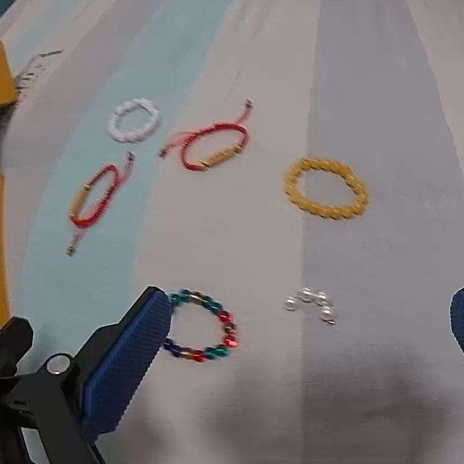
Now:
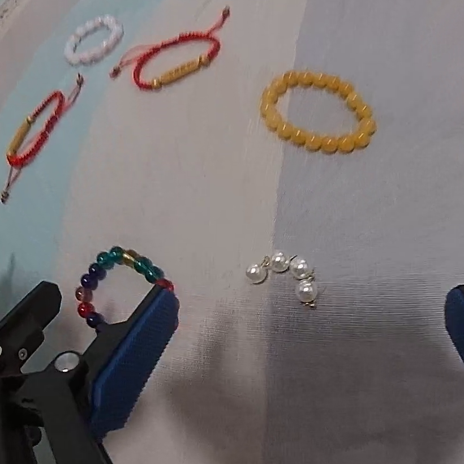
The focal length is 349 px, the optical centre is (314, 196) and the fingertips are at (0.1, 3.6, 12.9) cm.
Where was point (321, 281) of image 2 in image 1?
[337, 306]
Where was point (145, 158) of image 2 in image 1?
[200, 224]
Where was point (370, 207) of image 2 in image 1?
[367, 255]
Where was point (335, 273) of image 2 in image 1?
[345, 300]
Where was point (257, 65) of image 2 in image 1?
[279, 153]
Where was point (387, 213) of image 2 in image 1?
[379, 258]
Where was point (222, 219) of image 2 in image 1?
[264, 267]
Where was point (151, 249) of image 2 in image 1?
[210, 291]
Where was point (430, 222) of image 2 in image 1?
[409, 263]
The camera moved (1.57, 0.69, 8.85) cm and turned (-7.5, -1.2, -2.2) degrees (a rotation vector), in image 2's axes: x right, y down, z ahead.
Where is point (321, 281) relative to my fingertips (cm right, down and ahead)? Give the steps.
In image 1: (337, 306)
Lens distortion: too large to triangulate
Depth ≈ 17.6 cm
Right of the camera = (x - centre x) · depth / focal length = (321 - 314) · 17.6 / 349 = 0.4 cm
Down from the camera = (y - centre y) · depth / focal length = (281 - 196) · 17.6 / 349 = 4.3 cm
Offset = (right, down, depth) - fingertips = (0.4, 4.3, 17.6) - (0.1, 3.6, 12.9) = (0.3, 0.7, 4.7) cm
Would closing now pinch that exact spot? no
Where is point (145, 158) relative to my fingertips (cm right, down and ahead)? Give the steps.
In image 1: (200, 224)
Lens distortion: too large to triangulate
Depth ≈ 20.5 cm
Right of the camera ≈ -10.9 cm
Down from the camera ≈ -2.4 cm
Offset = (right, down, depth) - fingertips = (-10.9, -2.4, 20.5) - (0.1, 3.6, 12.9) = (-11.0, -6.0, 7.6) cm
Would closing now pinch that exact spot? no
